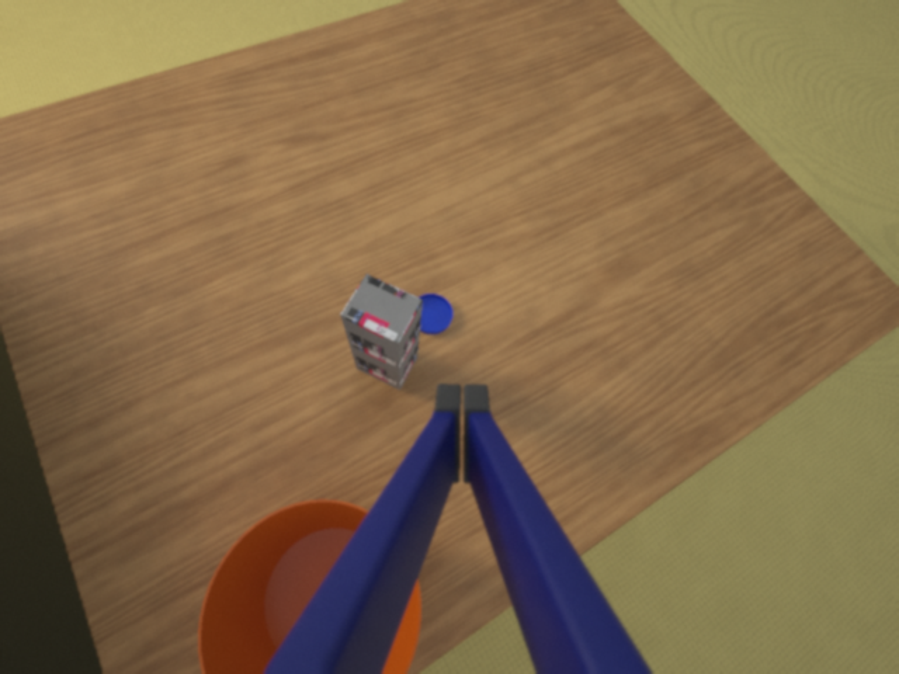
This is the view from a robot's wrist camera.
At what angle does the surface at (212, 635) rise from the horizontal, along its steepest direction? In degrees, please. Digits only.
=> 82
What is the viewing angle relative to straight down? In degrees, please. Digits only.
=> 22
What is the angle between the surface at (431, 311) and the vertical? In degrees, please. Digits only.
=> 90
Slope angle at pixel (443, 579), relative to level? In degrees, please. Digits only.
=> 0
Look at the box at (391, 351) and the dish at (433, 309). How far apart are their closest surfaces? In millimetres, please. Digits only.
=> 28
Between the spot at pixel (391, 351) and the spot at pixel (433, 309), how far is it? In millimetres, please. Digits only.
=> 155
